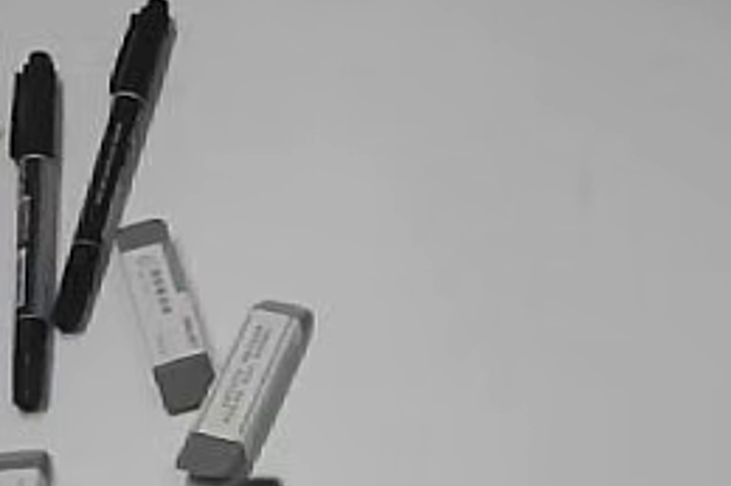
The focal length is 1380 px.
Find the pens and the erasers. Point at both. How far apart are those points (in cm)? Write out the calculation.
Pens: pixel (113, 150), depth ≈ 41.8 cm
Erasers: pixel (246, 383), depth ≈ 36.7 cm
Gap in the image plane ≈ 8.5 cm
Depth gap = 41.8 - 36.7 = 5.1 cm
Straight-line distance = √(gap in the image plane² + depth gap²) = √(8.5² + 5.1²) = 9.9 cm
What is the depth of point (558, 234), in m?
0.414
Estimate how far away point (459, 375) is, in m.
0.382
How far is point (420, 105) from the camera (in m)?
0.445
